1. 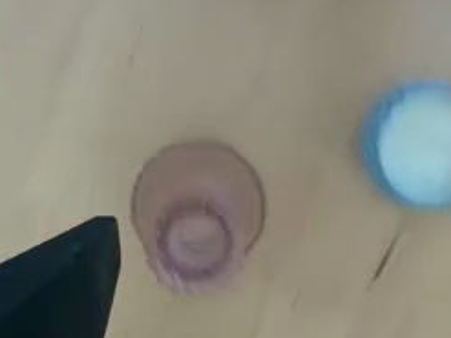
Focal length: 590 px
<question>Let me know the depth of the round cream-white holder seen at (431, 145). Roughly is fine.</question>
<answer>29 cm.</answer>
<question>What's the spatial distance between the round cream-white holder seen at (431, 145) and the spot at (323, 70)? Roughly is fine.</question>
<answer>7 cm.</answer>
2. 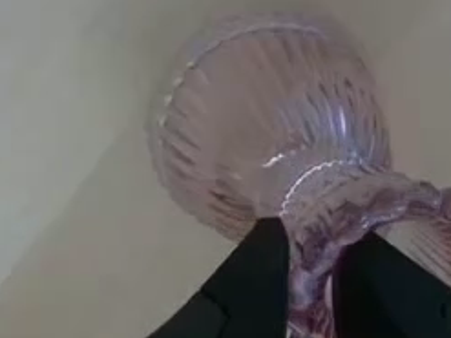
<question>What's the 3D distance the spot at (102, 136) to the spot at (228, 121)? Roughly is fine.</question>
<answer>4 cm.</answer>
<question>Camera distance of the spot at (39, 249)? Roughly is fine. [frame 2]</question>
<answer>21 cm.</answer>
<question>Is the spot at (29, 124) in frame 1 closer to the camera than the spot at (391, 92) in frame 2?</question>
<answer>No.</answer>
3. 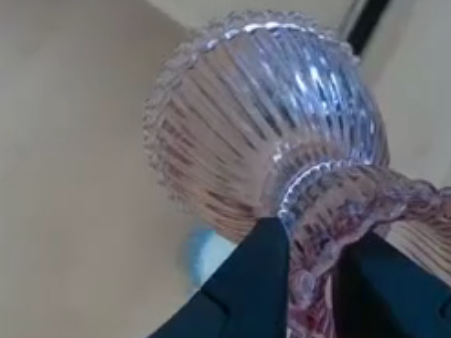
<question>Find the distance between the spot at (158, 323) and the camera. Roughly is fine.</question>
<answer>43 cm.</answer>
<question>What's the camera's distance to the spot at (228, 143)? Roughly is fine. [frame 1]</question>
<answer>32 cm.</answer>
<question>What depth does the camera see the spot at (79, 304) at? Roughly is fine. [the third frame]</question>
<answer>41 cm.</answer>
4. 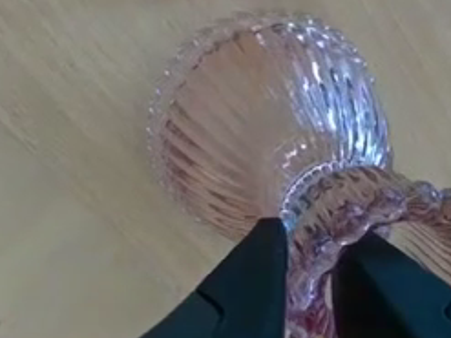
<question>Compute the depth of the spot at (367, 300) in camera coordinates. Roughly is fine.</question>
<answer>8 cm.</answer>
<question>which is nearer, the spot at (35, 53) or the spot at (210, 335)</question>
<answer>The spot at (210, 335).</answer>
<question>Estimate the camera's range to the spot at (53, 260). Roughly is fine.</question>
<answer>32 cm.</answer>
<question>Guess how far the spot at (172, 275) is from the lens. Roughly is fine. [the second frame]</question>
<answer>21 cm.</answer>
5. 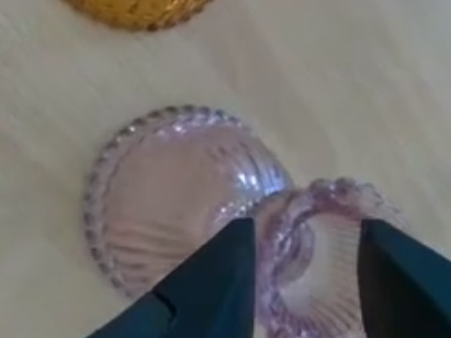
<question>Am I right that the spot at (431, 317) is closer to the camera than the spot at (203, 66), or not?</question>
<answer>Yes.</answer>
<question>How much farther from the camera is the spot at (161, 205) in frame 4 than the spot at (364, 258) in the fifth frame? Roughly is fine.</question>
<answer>9 cm.</answer>
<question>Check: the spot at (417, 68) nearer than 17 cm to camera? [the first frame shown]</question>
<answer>No.</answer>
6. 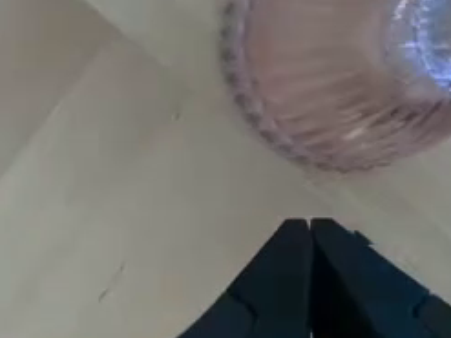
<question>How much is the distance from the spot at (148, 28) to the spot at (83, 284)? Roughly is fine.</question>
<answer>19 cm.</answer>
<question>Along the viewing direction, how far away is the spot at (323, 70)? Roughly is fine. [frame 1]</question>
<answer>31 cm.</answer>
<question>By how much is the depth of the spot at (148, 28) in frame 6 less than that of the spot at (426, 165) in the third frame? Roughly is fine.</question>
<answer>35 cm.</answer>
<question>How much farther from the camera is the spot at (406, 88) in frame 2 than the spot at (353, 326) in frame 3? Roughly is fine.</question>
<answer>10 cm.</answer>
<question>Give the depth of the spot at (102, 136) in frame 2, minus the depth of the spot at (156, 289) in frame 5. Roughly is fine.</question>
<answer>11 cm.</answer>
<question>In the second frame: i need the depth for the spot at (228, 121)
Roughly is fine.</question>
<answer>18 cm.</answer>
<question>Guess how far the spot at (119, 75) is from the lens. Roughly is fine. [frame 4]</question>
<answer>18 cm.</answer>
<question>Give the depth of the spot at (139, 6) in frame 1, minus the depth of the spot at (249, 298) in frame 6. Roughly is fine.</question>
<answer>23 cm.</answer>
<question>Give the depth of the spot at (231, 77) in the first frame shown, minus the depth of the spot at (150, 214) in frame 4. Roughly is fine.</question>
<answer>13 cm.</answer>
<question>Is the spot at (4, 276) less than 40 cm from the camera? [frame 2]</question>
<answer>Yes.</answer>
